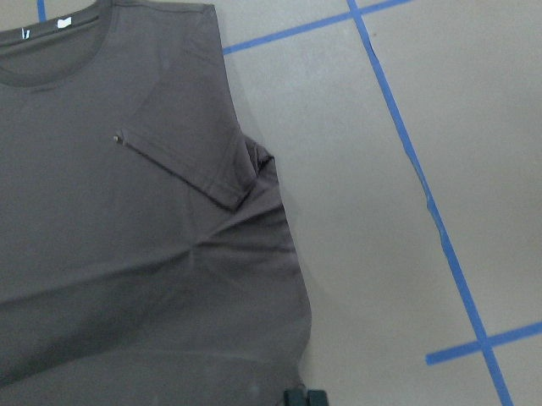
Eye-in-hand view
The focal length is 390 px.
Q1. How far is pixel x=145, y=238 from pixel x=504, y=156?
A) 71.7 centimetres B) 40.2 centimetres
A1. B) 40.2 centimetres

Q2. Estimate how far from the lens pixel x=504, y=156 is.
A) 7.2 centimetres B) 42.5 centimetres C) 13.0 centimetres D) 23.5 centimetres
A2. B) 42.5 centimetres

Q3. What's the camera's distance to pixel x=177, y=368?
A) 6.3 centimetres B) 39.2 centimetres C) 11.6 centimetres D) 21.3 centimetres
A3. B) 39.2 centimetres

Q4. How far away does pixel x=10, y=15 sit from the point where this was shot?
A) 30.4 centimetres B) 52.8 centimetres C) 160.0 centimetres D) 91.9 centimetres
A4. B) 52.8 centimetres

Q5. How far does pixel x=484, y=55 lie from the point of view of this shot?
A) 89.8 centimetres B) 45.8 centimetres
A5. B) 45.8 centimetres

